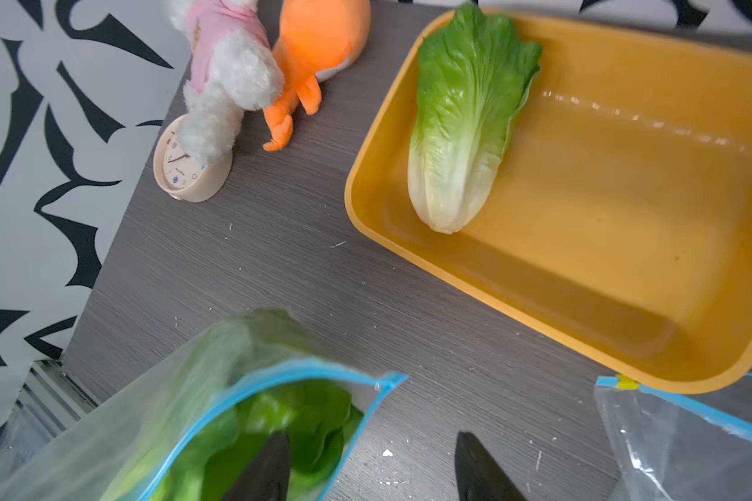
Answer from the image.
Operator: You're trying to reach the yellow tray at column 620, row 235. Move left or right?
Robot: right
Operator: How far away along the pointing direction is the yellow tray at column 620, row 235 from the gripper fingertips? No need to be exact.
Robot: 22 centimetres
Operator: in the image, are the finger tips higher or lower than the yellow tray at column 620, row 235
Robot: lower
